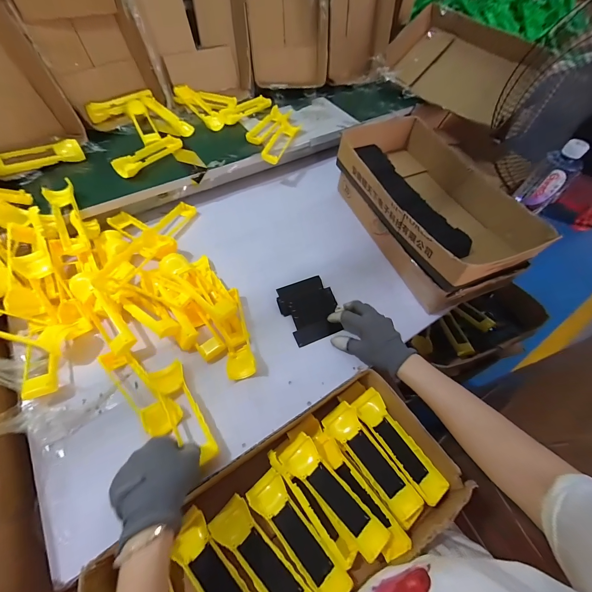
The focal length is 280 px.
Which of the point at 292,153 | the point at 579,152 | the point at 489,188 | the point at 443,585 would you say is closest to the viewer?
the point at 443,585

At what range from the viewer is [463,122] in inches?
35.54

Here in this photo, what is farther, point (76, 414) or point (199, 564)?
point (76, 414)

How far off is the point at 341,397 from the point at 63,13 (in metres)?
0.980

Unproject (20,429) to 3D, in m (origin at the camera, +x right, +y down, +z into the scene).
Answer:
(-0.393, 0.190, 0.402)

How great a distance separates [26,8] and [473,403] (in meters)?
1.085

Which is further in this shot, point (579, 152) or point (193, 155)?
point (193, 155)

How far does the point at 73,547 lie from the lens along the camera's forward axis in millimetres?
344

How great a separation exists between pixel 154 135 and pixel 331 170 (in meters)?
0.448

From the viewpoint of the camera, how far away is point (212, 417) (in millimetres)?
434

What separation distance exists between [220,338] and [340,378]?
0.705ft

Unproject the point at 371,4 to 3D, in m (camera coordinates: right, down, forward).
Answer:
(0.235, -0.906, 0.875)

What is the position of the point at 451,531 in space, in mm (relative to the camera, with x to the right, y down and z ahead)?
(233, 352, 420)

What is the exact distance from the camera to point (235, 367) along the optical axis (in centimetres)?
46.1

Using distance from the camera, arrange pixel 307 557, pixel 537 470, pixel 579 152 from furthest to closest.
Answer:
pixel 579 152 > pixel 307 557 > pixel 537 470

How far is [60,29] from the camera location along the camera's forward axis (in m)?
0.621

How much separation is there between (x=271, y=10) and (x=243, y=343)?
3.181 feet

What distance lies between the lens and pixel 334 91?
2.970 ft

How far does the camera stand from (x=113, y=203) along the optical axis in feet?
1.961

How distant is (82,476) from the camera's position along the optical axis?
382 millimetres

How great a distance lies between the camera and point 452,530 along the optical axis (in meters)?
0.435

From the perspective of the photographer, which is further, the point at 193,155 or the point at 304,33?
the point at 304,33

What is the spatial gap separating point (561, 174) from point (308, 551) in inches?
28.80
